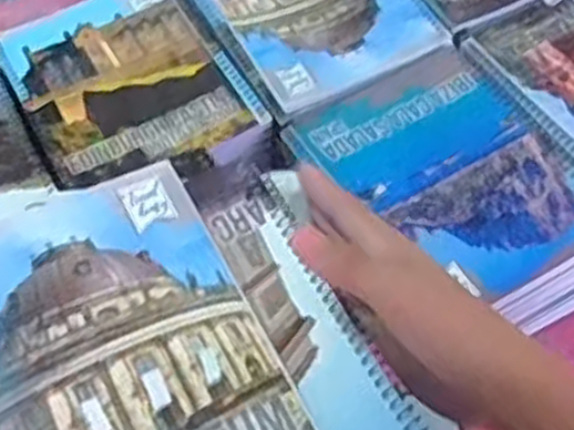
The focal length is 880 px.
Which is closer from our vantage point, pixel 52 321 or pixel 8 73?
pixel 52 321

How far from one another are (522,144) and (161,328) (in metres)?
0.326

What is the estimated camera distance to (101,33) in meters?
0.729

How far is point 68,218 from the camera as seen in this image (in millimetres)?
458

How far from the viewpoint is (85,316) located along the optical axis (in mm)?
427

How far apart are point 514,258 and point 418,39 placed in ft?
0.683

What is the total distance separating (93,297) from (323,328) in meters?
0.113

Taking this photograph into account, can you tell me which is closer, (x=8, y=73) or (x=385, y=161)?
(x=385, y=161)

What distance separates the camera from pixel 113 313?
0.428m

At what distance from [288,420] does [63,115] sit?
1.213ft

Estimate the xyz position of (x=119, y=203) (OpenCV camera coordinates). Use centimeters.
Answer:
(-8.7, -0.6, 46.4)

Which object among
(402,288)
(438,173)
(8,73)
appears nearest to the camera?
(402,288)

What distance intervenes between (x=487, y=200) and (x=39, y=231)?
0.305 m

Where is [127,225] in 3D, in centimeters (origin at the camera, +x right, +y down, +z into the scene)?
(-8.2, 0.5, 45.6)

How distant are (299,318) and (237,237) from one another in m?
0.057

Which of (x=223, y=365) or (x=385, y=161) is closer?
(x=223, y=365)

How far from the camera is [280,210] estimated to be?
467 mm

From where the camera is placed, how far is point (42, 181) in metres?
0.643

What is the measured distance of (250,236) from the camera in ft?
1.503

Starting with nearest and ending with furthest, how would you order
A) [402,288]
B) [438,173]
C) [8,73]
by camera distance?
[402,288] → [438,173] → [8,73]

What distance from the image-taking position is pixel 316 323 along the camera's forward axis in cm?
42.8

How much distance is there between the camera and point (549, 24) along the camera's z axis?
696 mm

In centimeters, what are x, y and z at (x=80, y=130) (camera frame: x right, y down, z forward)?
(-15.5, -6.3, 66.9)
